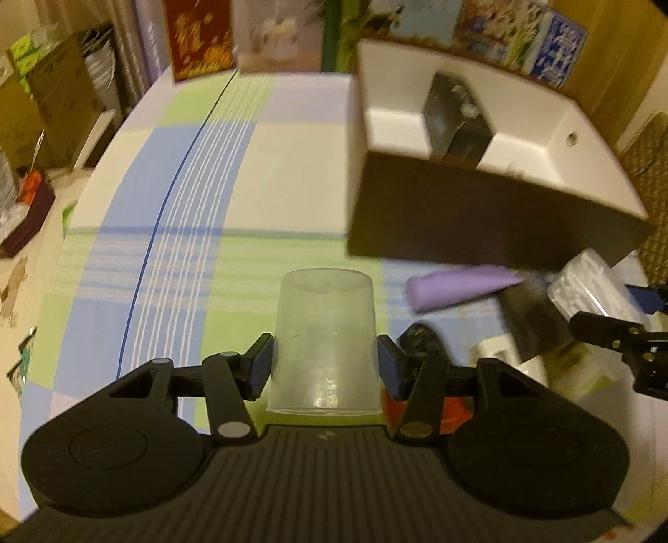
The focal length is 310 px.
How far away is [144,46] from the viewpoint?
98.9 cm

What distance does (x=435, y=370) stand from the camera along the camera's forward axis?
0.290 ft

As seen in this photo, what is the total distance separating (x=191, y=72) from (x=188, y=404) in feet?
1.584

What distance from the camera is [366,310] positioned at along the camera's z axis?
0.147m

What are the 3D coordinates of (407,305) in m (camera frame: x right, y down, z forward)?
(0.069, 0.034, 0.257)

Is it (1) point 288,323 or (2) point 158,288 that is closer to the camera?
(1) point 288,323

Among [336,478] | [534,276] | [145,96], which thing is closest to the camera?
[336,478]

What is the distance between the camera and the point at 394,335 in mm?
243

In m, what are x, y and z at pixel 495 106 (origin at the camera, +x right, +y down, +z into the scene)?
(0.243, -0.227, 0.356)

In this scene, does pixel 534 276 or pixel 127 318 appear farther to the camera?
pixel 534 276

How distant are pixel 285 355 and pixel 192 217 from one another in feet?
0.683

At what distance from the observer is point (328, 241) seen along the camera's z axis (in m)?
0.283

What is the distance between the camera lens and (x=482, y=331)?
0.247m

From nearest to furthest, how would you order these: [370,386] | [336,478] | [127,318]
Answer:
[336,478] < [370,386] < [127,318]

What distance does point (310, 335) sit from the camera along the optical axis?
13.6 centimetres

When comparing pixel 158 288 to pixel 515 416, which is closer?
pixel 515 416

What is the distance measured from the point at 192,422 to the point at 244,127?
333 millimetres

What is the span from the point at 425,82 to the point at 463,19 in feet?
0.658

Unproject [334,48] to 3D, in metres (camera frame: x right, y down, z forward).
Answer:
(0.013, -0.336, 0.400)

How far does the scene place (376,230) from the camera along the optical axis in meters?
0.240

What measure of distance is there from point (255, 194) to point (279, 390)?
0.223 metres

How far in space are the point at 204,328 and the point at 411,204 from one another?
0.184 meters

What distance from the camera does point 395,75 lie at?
1.125 ft
